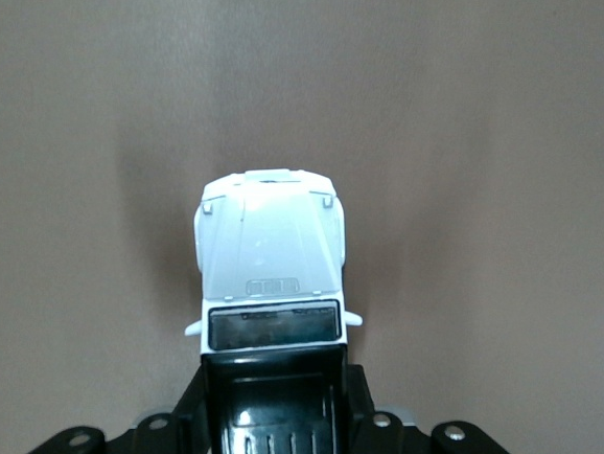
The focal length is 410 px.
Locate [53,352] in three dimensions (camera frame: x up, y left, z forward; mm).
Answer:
(-51, 101, 164)

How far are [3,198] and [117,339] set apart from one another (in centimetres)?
6.9

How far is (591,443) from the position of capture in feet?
0.622

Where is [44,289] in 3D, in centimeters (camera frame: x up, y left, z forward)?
(-2.5, 10.2, 16.0)

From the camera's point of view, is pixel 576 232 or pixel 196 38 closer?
pixel 196 38

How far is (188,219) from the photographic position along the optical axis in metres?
0.160

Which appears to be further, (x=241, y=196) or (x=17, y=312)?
(x=17, y=312)

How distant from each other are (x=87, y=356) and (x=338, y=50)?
0.158 metres

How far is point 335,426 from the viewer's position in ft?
0.416

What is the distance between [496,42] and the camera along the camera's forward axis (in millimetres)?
159

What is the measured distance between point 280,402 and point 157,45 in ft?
0.434

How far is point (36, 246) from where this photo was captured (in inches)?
6.18

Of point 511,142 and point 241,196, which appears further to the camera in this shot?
point 511,142

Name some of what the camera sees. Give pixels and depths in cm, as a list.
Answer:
- white jeep toy (272, 256): 13.3 cm

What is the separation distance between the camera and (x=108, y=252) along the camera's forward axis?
0.523 feet

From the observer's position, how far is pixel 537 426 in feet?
0.610

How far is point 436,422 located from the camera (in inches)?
7.16

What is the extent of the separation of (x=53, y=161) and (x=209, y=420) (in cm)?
11.0
